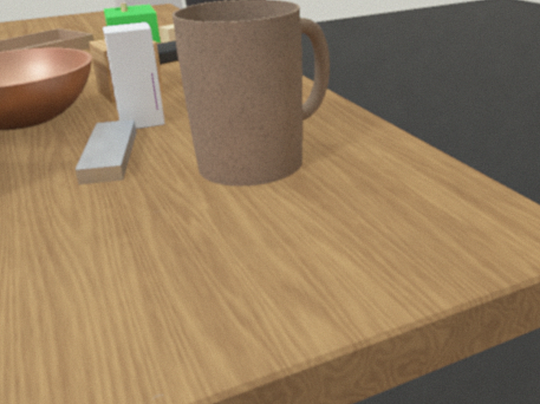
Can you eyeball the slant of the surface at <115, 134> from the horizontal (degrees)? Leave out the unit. 0
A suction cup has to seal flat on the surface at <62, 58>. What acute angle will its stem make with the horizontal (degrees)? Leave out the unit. 18
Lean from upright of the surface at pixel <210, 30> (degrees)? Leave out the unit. 0
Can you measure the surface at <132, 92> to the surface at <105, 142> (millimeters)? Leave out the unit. 56
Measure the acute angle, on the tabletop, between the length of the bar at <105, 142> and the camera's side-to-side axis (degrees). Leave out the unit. 84
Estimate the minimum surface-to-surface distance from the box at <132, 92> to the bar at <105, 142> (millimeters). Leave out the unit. 6
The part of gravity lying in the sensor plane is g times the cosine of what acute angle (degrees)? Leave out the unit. 27
